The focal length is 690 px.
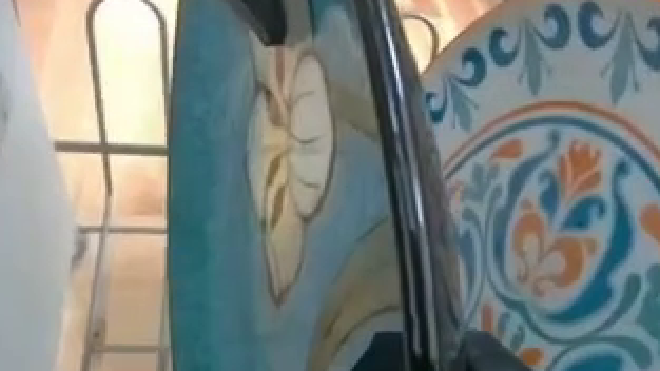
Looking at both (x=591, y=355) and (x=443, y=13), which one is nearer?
(x=591, y=355)

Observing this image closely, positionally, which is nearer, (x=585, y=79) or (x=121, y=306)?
(x=585, y=79)

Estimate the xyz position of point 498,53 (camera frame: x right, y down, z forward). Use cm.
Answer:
(5.0, -3.9, 20.3)

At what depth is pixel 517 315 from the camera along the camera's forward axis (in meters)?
0.17

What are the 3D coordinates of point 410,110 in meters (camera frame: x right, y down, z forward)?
(0.010, -0.009, 0.084)

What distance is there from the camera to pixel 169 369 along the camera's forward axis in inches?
10.85

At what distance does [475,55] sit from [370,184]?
0.386 feet

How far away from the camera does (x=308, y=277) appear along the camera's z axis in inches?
5.18

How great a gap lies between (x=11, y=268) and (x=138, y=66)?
0.818 ft

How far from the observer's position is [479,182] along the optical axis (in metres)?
0.21

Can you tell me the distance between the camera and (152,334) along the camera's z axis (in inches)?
11.33

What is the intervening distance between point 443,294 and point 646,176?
0.281 ft

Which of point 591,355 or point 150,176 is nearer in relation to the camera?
point 591,355

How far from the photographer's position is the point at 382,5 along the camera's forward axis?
3.51 inches

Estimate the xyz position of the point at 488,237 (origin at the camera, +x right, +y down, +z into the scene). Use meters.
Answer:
(0.046, 0.015, 0.198)

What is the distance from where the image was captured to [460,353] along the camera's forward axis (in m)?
0.09

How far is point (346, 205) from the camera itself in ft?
0.38

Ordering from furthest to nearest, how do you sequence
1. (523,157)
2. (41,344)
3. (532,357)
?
(41,344)
(523,157)
(532,357)

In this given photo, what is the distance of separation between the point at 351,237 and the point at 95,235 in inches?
9.40

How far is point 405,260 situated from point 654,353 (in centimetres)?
7.9

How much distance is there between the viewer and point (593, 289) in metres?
0.15

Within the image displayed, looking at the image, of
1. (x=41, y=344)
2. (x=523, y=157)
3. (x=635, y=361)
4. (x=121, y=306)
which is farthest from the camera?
(x=121, y=306)

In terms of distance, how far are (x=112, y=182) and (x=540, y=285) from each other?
0.24 metres
